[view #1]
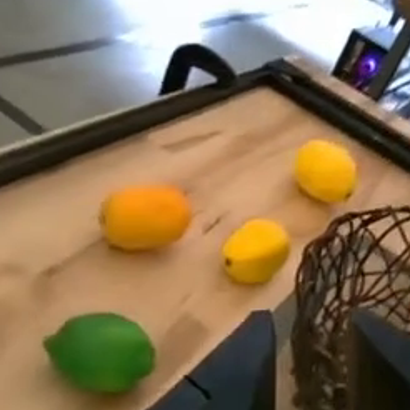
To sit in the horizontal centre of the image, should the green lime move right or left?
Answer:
Right.
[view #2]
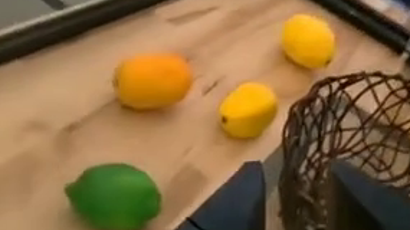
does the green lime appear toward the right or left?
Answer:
Left.
